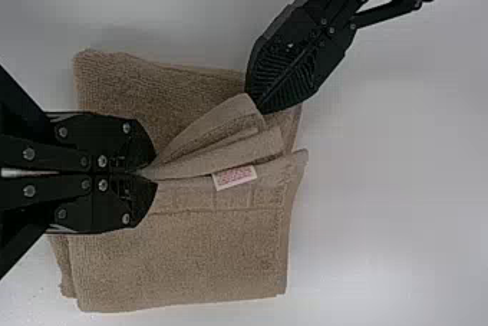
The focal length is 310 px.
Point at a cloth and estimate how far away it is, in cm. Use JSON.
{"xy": [203, 254], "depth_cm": 27.2}
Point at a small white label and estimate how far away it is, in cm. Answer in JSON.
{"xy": [228, 178], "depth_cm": 23.7}
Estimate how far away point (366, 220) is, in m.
0.343
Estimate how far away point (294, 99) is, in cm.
23.5
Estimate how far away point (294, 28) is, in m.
0.209
